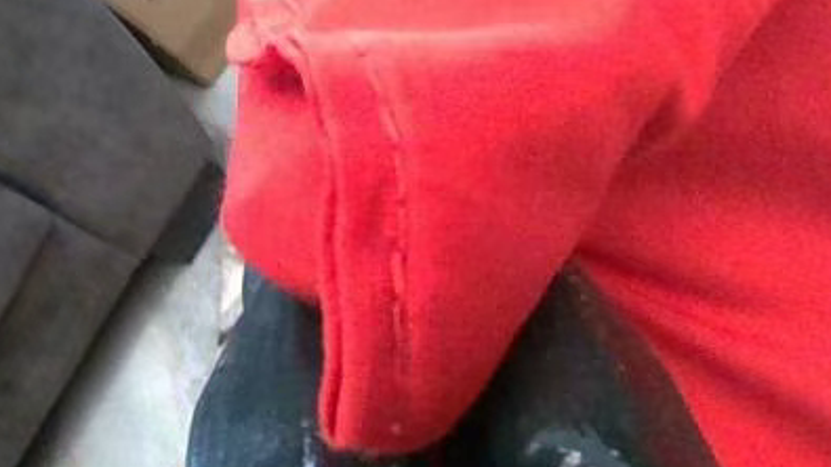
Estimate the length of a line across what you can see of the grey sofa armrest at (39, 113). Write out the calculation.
Real size ≈ 21.1 cm
Edges: (5, 182), (96, 2)
Size in the image = sqrt((96 - 5)^2 + (182 - 2)^2) = 202 px
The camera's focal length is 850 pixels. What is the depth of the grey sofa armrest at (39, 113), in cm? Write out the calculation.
Depth = focal length * real size / size in the image = 850 * 21.1 / 202 = 88.8 cm
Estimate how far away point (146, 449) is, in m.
1.03
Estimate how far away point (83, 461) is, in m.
1.09
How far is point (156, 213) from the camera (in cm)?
101.4
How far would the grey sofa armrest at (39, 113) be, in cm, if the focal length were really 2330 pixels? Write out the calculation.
Depth = focal length * real size / size in the image = 2330 * 21.1 / 202 = 243.4 cm
